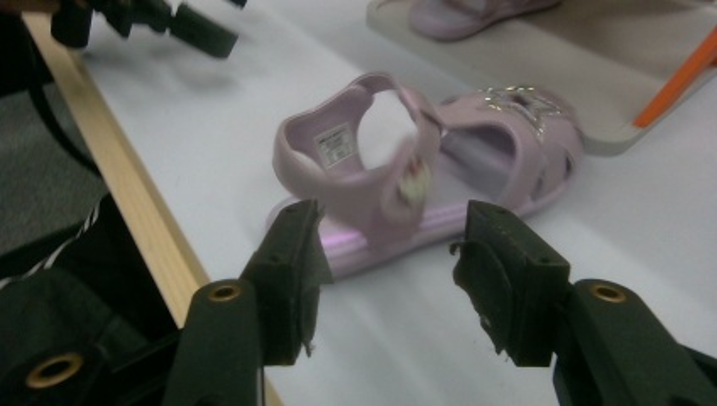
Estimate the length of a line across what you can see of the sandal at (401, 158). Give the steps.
Real size ≈ 13.4 cm
Opposite edges: (294, 195), (565, 103)
Size in pixels = √((565 − 294)² + (195 − 103)²) = 286 px
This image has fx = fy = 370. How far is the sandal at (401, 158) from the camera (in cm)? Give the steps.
Depth = focal length × real size ÷ size in pixels = 370 × 13.4 ÷ 286 = 17.3 cm
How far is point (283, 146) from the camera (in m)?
0.15
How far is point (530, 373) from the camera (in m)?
0.15
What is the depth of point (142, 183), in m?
0.22
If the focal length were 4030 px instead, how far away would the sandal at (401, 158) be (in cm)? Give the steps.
Depth = focal length × real size ÷ size in pixels = 4030 × 13.4 ÷ 286 = 188.8 cm
